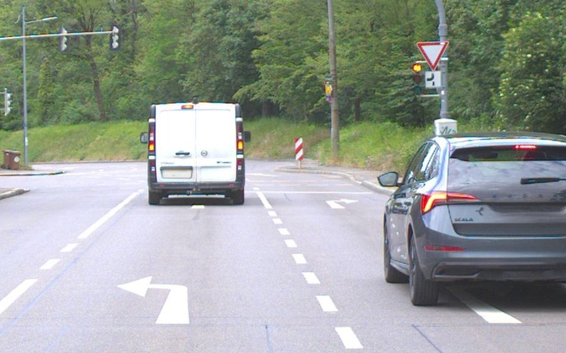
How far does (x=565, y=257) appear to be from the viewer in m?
16.7

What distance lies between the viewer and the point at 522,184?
55.0ft

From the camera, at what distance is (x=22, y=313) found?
17.5 m

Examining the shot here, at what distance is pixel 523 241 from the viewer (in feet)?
55.1

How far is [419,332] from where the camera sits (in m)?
15.9

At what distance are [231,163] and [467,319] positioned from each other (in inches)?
902

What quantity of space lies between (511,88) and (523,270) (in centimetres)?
4139

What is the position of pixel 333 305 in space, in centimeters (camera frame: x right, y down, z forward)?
(44, 110, 1824)

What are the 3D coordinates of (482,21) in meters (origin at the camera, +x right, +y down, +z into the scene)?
(5.79, -4.47, 61.75)

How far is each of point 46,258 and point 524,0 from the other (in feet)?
124

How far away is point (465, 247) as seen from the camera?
16.7 meters

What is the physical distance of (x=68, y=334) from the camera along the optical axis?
15.7 meters

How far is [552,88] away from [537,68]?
698mm

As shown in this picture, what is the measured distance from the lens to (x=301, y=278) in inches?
844

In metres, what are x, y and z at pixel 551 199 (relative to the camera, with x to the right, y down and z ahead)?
(2.11, 0.18, 16.74)

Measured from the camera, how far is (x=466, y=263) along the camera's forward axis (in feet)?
55.2
